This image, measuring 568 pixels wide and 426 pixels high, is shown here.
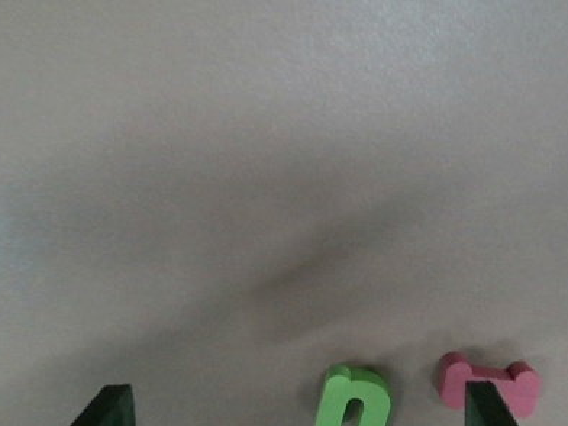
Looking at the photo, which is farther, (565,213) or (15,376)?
(15,376)

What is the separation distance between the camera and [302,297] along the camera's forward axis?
19.1 centimetres

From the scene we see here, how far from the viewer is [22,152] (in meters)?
0.187

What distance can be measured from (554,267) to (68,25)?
17.6 cm

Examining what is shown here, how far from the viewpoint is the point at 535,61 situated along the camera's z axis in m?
0.170

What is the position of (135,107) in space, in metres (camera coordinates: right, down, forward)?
(-0.047, -0.034, 0.182)

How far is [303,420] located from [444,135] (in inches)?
4.35

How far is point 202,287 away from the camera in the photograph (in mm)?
193

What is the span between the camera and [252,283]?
7.52 inches

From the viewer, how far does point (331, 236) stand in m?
0.186

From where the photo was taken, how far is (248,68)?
0.177m

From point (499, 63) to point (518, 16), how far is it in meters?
0.015

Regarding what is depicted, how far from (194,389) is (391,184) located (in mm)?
98

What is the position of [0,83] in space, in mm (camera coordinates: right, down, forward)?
(-89, -41, 183)

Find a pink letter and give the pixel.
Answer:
(455,383)

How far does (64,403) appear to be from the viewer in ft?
0.671

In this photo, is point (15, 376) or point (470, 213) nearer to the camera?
point (470, 213)
